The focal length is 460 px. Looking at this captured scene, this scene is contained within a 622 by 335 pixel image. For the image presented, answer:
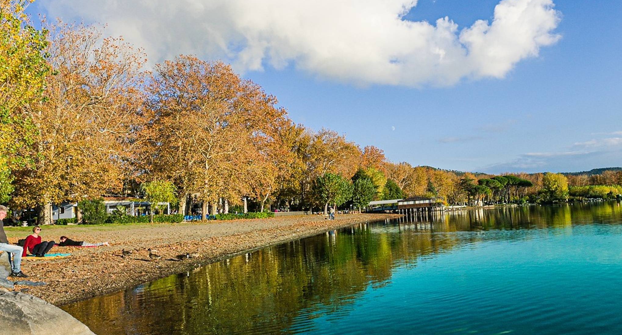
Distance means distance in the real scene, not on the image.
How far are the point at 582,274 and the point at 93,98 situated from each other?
38.9 m

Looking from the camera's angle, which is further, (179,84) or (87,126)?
(179,84)

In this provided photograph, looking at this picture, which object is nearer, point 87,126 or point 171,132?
point 87,126

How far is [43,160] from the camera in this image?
118 ft

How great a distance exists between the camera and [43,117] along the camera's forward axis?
126ft

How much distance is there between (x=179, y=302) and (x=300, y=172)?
64826 mm

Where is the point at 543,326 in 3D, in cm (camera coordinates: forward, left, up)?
(1138, -619, -423)

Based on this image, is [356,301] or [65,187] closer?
[356,301]

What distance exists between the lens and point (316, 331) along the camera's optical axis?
1241cm

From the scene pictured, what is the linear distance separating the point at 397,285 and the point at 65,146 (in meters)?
28.2

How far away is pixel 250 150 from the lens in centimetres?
6025

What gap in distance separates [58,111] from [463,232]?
3642 centimetres

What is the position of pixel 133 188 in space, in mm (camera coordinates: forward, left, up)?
(66001, 22472, -2747)

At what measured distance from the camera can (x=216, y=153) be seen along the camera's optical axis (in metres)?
56.4

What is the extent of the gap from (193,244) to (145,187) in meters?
25.8

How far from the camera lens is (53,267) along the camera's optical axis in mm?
20985

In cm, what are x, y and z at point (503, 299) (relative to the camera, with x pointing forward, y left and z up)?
(1476, -656, -447)

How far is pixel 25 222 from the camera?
54705 millimetres

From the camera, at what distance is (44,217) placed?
4271 centimetres

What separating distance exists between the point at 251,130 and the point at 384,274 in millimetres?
47795

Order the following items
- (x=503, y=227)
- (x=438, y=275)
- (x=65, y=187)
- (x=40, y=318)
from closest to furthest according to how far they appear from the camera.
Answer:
(x=40, y=318) → (x=438, y=275) → (x=65, y=187) → (x=503, y=227)

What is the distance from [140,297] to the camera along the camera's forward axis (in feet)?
55.1

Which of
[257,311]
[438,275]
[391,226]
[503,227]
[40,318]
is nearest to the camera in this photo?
[40,318]
